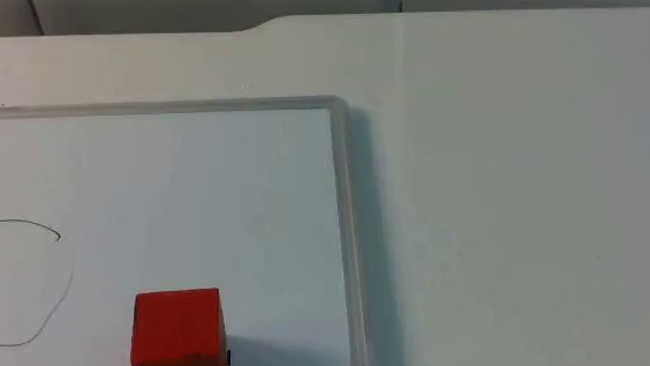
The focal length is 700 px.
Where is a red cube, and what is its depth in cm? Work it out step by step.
Location: (180, 346)
Edges: (130, 349), (225, 345)
Apparent size = sqrt((225 - 130)^2 + (349 - 345)^2) = 95 px
Real size: about 5.2 cm
Distance = focal length * real size / apparent size = 700 * 5.2 / 95 = 38.3 cm
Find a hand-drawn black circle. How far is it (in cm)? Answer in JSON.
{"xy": [1, 285], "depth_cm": 48.9}
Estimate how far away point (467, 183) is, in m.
0.557
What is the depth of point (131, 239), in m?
0.515
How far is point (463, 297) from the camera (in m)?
0.481
